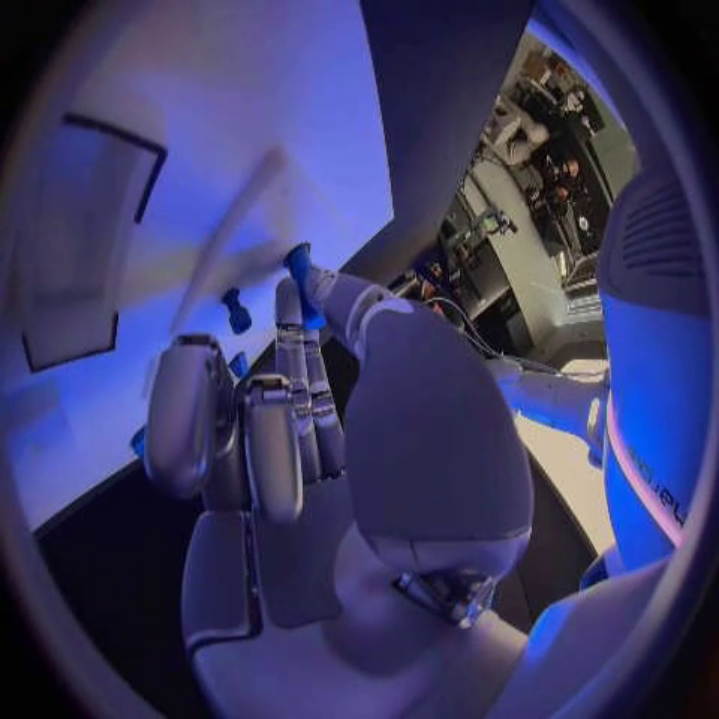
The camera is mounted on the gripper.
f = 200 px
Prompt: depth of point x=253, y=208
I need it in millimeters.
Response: 78

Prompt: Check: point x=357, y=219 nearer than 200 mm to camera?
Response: yes

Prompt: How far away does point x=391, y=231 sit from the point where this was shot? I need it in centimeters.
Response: 24.4

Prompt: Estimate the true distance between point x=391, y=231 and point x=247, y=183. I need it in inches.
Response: 8.4

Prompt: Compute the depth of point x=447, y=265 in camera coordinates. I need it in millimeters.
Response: 523

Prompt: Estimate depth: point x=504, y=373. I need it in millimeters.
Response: 388

